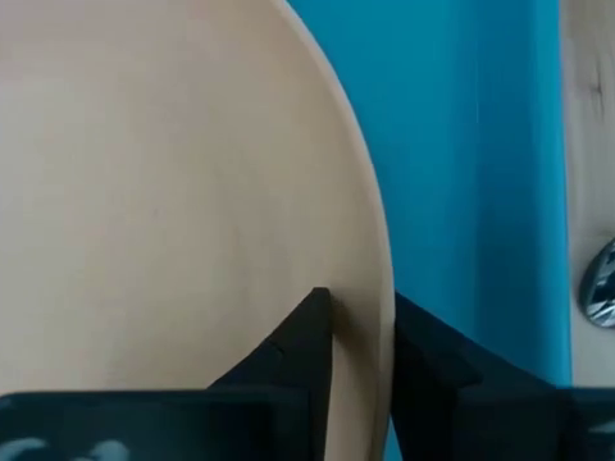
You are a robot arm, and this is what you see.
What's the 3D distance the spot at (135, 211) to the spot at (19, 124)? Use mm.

Approximately 52 millimeters.

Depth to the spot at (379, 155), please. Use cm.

It's about 15.0 centimeters away.

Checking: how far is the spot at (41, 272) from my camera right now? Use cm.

The depth is 13.7 centimeters.

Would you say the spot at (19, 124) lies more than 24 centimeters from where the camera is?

no

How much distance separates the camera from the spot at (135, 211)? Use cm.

About 13.8 centimeters from the camera.

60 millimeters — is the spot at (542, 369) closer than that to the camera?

no

